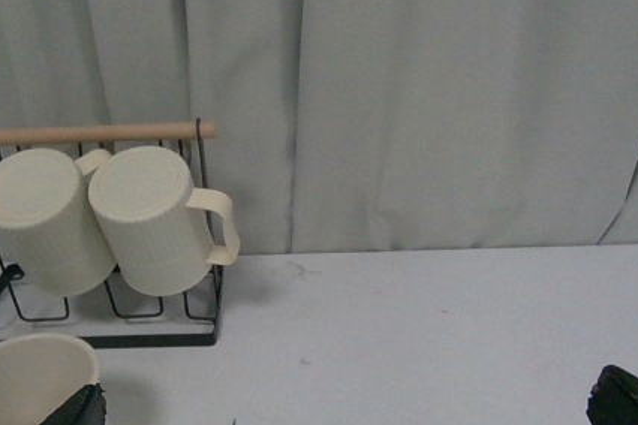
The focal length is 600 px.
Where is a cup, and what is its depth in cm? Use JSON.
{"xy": [149, 205], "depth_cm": 41.5}
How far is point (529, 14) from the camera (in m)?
0.49
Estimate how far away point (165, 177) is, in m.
0.43
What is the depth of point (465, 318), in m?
0.54
